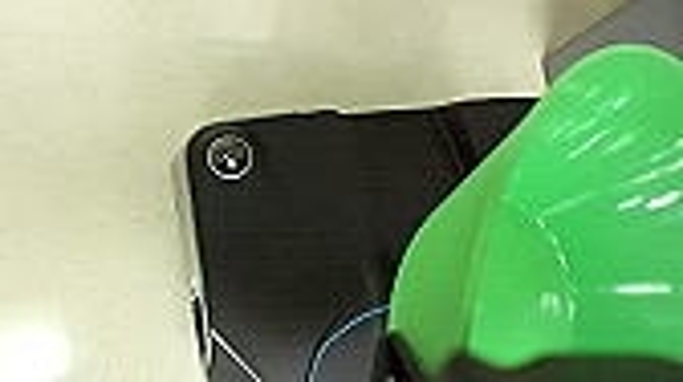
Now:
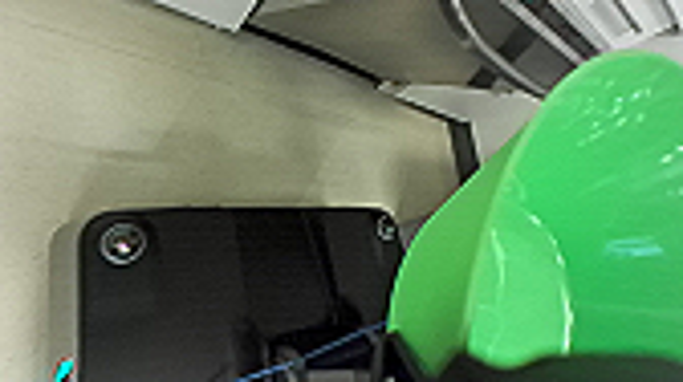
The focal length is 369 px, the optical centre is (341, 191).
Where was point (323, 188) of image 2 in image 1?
[458, 93]
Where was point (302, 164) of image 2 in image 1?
[430, 65]
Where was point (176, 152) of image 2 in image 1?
[288, 67]
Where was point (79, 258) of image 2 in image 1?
[187, 173]
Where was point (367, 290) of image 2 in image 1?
hidden
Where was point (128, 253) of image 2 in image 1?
[235, 168]
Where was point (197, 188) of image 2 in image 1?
[313, 105]
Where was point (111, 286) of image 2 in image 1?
[223, 203]
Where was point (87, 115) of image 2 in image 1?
[197, 39]
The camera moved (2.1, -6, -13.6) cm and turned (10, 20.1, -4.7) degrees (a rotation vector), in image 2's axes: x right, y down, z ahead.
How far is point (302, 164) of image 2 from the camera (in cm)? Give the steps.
Match in image 1: (430, 65)
Lens distortion: small
Without the rotation = (430, 65) rotated by (-10, -20.1, 4.7) degrees = (304, 138)
Shift in y = 138 - 164 = -26 px
Pixels from centre = 138 - 191 = -53 px
Depth = (focal length * move down - pixels from centre * move ahead) / shift = (369 * (-6) - (-53) * (-13.6)) / (-26) = (-2214 - 720.8) / (-26) = -2934.8 / (-26) = 112.9 cm
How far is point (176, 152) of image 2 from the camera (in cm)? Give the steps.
Match in image 1: (288, 67)
Lens distortion: small
Without the rotation = (288, 67) rotated by (-10, -20.1, 4.7) degrees = (158, 116)
Shift in y = 116 - 152 = -36 px
Pixels from centre = 116 - 191 = -75 px
Depth = (focal length * move down - pixels from centre * move ahead) / shift = (369 * (-6) - (-75) * (-13.6)) / (-36) = (-2214 - 1020) / (-36) = -3234 / (-36) = 89.8 cm
